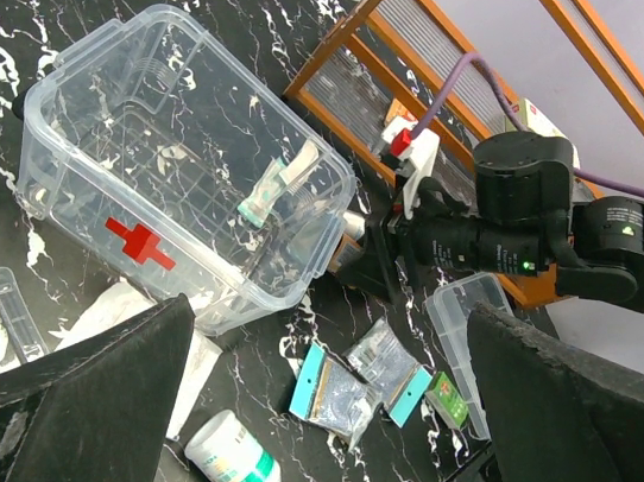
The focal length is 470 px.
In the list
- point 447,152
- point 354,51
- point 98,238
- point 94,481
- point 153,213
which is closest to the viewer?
point 94,481

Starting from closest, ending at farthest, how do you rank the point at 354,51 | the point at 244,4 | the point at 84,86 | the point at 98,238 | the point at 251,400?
the point at 84,86
the point at 98,238
the point at 251,400
the point at 244,4
the point at 354,51

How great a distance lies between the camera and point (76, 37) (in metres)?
0.450

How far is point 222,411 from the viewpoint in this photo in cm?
37.5

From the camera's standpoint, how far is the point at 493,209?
36.0 cm

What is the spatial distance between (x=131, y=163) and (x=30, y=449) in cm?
39.7

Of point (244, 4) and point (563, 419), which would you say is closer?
point (563, 419)

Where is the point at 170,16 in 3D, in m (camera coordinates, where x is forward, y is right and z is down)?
(0.362, -0.116, -0.173)

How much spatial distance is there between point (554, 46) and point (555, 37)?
0.59 inches

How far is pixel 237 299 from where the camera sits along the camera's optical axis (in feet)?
1.100

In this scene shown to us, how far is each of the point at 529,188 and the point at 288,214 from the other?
0.778 feet

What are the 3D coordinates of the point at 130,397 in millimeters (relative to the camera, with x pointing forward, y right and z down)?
(106, -44, 36)

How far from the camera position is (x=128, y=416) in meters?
0.106

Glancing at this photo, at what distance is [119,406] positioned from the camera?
10.1 cm

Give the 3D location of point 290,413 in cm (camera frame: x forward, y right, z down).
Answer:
(43.3, -2.9, 16.2)

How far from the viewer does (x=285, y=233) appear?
47.7cm

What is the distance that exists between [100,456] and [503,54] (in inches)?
36.35

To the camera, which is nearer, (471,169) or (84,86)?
(84,86)

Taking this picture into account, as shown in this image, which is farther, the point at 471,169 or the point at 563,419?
the point at 471,169

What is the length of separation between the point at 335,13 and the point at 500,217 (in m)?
0.522

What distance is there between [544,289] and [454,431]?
28.8 centimetres

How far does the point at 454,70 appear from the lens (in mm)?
360

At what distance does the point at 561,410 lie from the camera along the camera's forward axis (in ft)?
0.277
